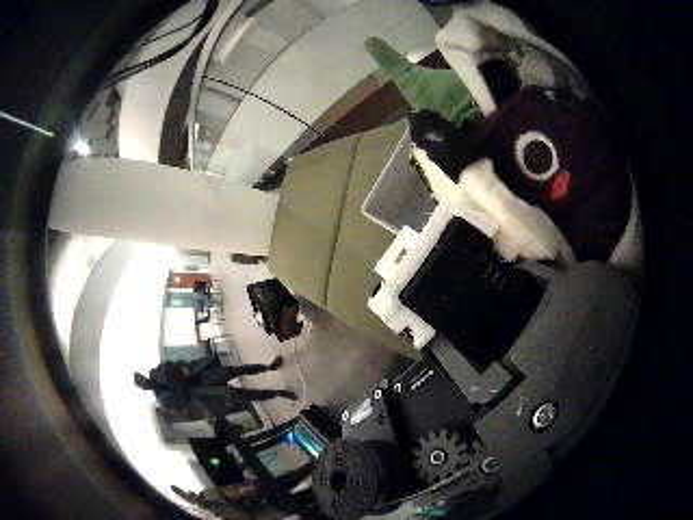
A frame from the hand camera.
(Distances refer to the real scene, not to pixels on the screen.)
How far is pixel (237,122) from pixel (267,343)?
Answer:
3.9m or so.
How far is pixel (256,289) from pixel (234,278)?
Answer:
2.6m or so.
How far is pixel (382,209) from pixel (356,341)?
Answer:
0.9m or so.
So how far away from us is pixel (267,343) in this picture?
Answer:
It's roughly 1.9m from the lens.
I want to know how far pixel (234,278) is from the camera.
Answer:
3.0m.
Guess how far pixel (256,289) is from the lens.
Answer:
That's 1.1m.
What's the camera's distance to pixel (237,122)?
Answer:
2.2m from the camera.
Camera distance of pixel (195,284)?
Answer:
It's about 3.7m away.
